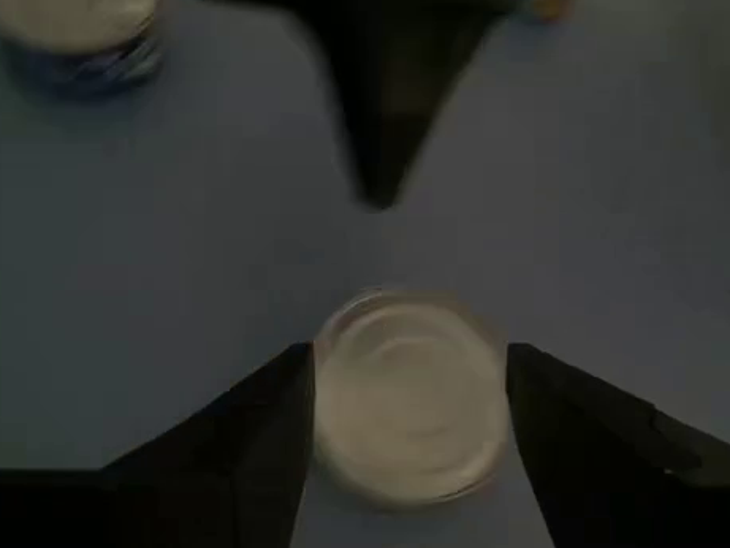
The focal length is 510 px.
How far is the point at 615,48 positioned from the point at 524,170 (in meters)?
0.185

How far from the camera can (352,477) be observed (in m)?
0.186

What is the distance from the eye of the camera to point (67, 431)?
195 mm

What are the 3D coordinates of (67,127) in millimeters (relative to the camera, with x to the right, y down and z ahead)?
(-154, -76, 263)

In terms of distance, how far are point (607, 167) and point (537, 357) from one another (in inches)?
11.59

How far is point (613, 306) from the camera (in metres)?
0.287

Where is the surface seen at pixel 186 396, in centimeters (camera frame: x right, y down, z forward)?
(-7.4, 5.1, 21.2)

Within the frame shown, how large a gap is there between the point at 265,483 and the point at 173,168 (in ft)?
0.754

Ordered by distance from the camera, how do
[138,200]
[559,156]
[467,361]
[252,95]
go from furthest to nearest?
[559,156]
[252,95]
[138,200]
[467,361]

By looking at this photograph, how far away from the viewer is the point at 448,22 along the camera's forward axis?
162 millimetres

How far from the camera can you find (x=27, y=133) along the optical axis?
10.09 inches

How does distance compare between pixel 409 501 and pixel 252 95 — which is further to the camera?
pixel 252 95

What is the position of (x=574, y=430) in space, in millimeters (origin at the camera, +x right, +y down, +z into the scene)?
(31, 23, 76)

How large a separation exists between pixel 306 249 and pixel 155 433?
10.8 cm

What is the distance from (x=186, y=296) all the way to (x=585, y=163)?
265 mm

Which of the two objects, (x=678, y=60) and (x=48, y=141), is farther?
(x=678, y=60)

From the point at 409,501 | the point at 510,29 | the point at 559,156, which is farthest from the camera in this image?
the point at 510,29

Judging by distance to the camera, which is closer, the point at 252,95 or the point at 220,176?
the point at 220,176

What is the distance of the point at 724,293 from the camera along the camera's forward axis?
12.28 inches

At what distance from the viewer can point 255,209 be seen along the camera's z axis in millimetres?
265

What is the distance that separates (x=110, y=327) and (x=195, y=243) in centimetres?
5.5

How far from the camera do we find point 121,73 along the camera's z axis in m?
0.270

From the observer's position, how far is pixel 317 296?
248 millimetres
